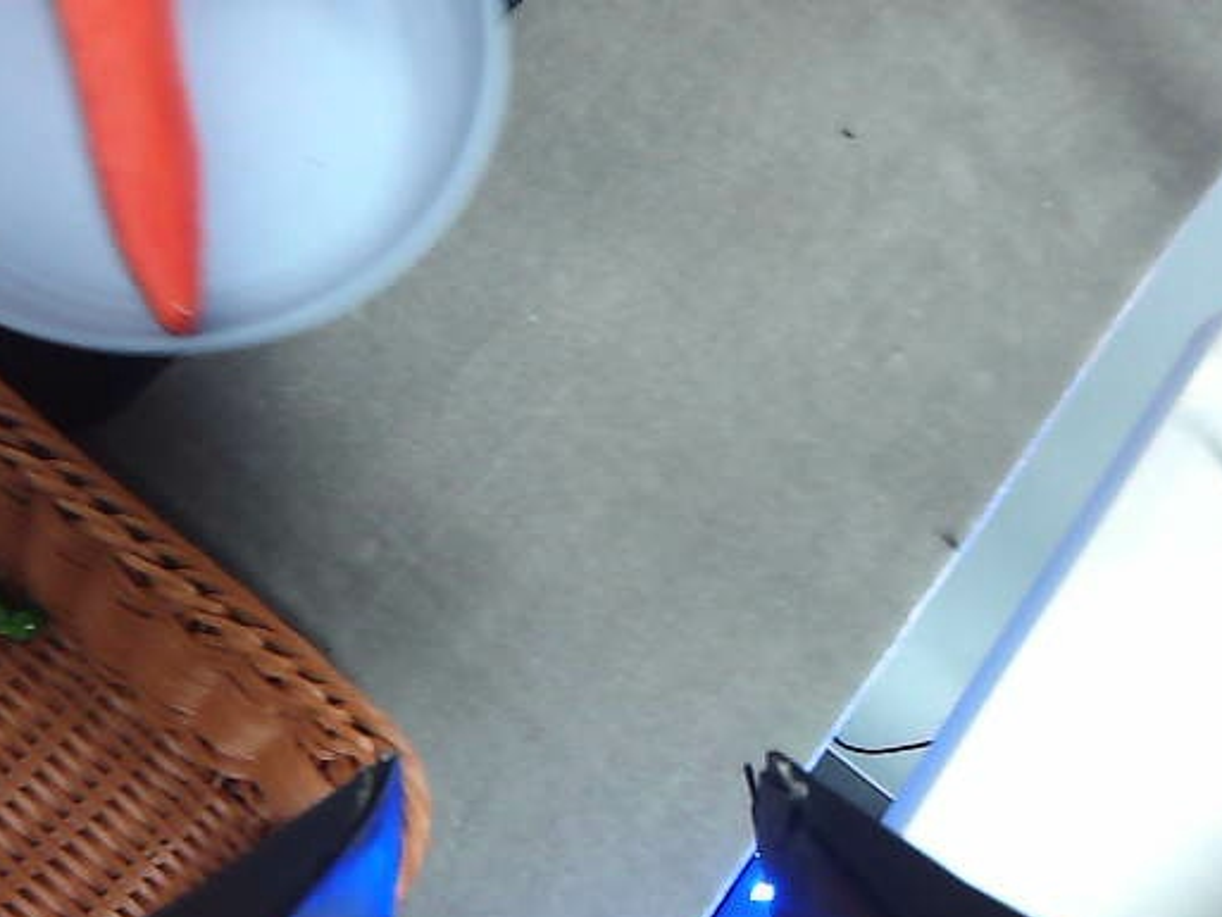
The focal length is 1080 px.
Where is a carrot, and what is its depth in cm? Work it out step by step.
Position in the image: (122, 41)
Edges: (97, 171), (196, 154)
Span in the image = √((196 - 97)² + (171 - 154)²) = 100 px
True span ≈ 3.1 cm
Distance from the camera = focal length × true span / span in the image = 1080 × 3.1 / 100 = 33.5 cm
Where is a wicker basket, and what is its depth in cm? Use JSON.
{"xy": [10, 799], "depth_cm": 31.1}
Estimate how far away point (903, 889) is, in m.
0.087
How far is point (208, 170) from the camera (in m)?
0.365
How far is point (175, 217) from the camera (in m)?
0.344
